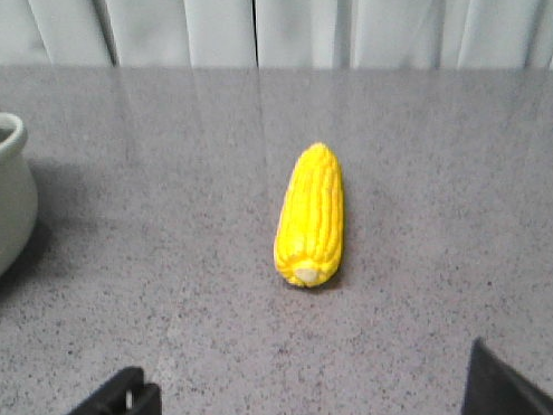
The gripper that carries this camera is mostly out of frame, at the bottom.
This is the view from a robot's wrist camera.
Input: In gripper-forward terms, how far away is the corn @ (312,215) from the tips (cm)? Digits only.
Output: 30.5
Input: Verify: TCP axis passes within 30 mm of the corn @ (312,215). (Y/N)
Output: N
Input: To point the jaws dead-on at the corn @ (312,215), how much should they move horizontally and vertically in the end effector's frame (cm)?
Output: right 0.6, down 5.1
